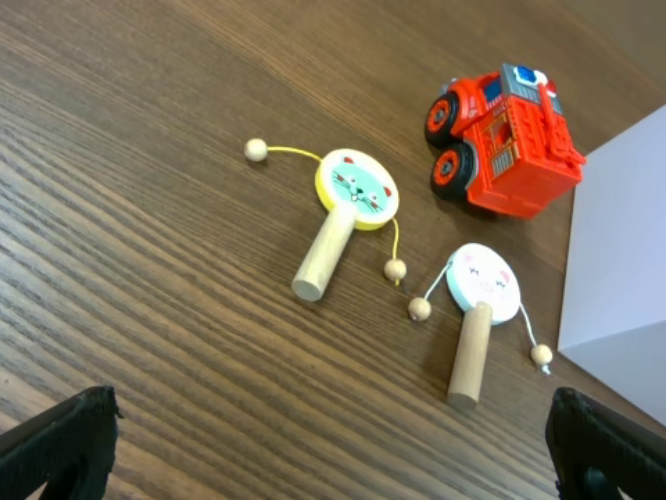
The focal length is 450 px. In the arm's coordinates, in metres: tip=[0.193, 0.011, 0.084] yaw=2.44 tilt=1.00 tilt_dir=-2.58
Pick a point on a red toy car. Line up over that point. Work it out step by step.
Red toy car: pixel (508, 161)
Where the gripper would land: (222, 440)
Error right in the picture ≈ 0.124 m
Error up in the picture ≈ 0.140 m
Picture right, in the arm's axes = (cos(yaw), sin(yaw)) = (cos(2.44), sin(2.44)) = (-0.764, 0.645)
Picture up, in the arm's axes = (-sin(yaw), cos(yaw)) = (-0.645, -0.764)
Move = error right × picture right + error up × picture up = 0.124 × (-0.764, 0.645) + 0.140 × (-0.645, -0.764) = (-0.185, -0.027) m
Target = tip + move = (0.193, 0.011) + (-0.185, -0.027) = (0.008, -0.016) m
Distance to move = √((-0.185)² + (-0.027)²) = 0.187 m
Lined up to begin with (within 0.02 m)? 0.187 ≥ 0.02, so no
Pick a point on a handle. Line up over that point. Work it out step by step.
Handle: pixel (323, 256)
Where the gripper would land: (222, 440)
Error right in the picture ≈ 0.034 m
Error up in the picture ≈ 0.080 m
Picture right, in the arm's axes = (cos(yaw), sin(yaw)) = (cos(2.44), sin(2.44)) = (-0.764, 0.645)
Picture up, in the arm's axes = (-sin(yaw), cos(yaw)) = (-0.645, -0.764)
Move = error right × picture right + error up × picture up = 0.034 × (-0.764, 0.645) + 0.080 × (-0.645, -0.764) = (-0.078, -0.039) m
Target = tip + move = (0.193, 0.011) + (-0.078, -0.039) = (0.115, -0.028) m
Distance to move = √((-0.078)² + (-0.039)²) = 0.087 m
Lined up to begin with (within 0.02 m)? 0.087 ≥ 0.02, so no
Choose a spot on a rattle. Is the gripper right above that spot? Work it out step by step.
Rattle: pixel (483, 286)
Where the gripper would land: (222, 440)
Error right in the picture ≈ 0.138 m
Error up in the picture ≈ 0.086 m
Picture right, in the arm's axes = (cos(yaw), sin(yaw)) = (cos(2.44), sin(2.44)) = (-0.764, 0.645)
Picture up, in the arm's axes = (-sin(yaw), cos(yaw)) = (-0.645, -0.764)
Move = error right × picture right + error up × picture up = 0.138 × (-0.764, 0.645) + 0.086 × (-0.645, -0.764) = (-0.161, 0.023) m
Target = tip + move = (0.193, 0.011) + (-0.161, 0.023) = (0.032, 0.034) m
Distance to move = √((-0.161)² + 0.023²) = 0.163 m
Lined up (within 0.02 m)? 0.163 ≥ 0.02, so no
